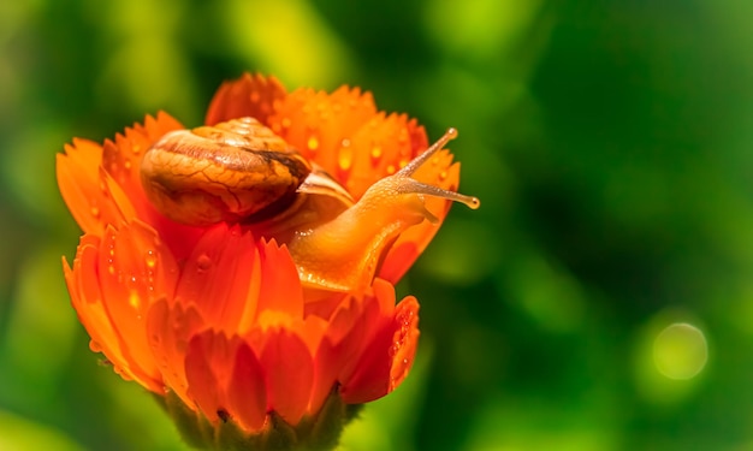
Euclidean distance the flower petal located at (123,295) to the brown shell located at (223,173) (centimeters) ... 1.6
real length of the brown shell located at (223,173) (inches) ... 0.7
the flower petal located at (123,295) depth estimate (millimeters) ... 112
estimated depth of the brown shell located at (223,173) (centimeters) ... 11.6
